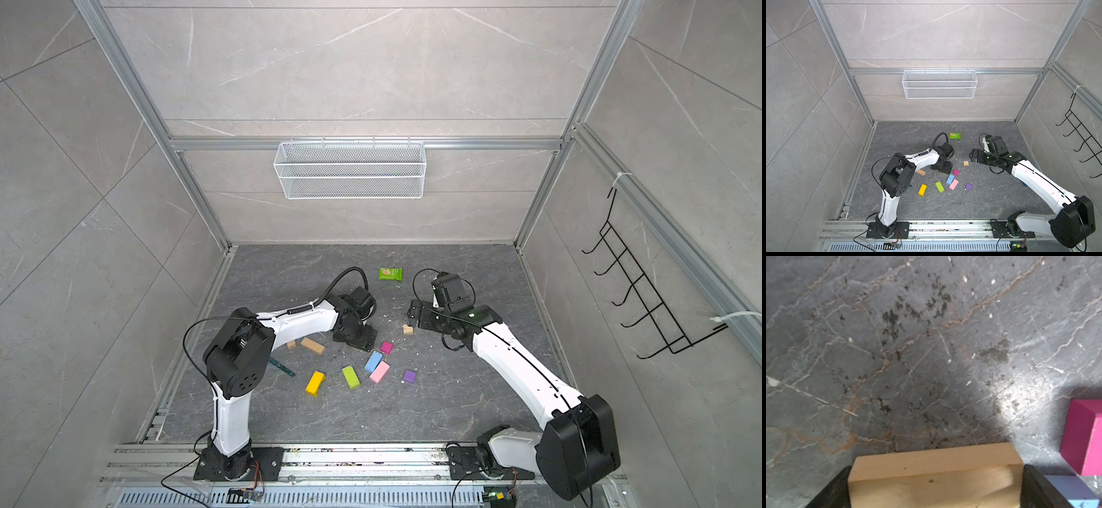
Input: Is 0.019 m more than the distance from the fingertips to the tan bar at x=932, y=493?
[a] Yes [b] No
Output: a
